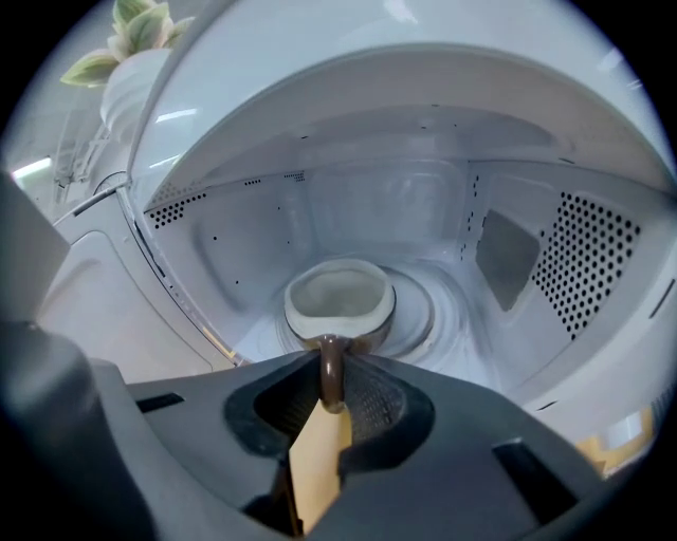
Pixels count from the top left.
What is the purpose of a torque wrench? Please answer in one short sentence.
A torque wrench is used to tighten a fastener to a specified torque.

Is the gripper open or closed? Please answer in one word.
Closed.

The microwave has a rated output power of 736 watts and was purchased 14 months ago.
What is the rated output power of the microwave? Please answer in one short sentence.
The rated output power of the microwave is 736 watts.

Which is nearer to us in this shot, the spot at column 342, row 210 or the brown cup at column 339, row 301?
brown cup at column 339, row 301

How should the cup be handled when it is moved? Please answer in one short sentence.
The cup should be held firmly by its handle and kept upright.

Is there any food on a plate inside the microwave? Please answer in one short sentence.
No, there is no plate of food inside the microwave.

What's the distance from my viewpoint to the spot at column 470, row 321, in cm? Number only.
15.4

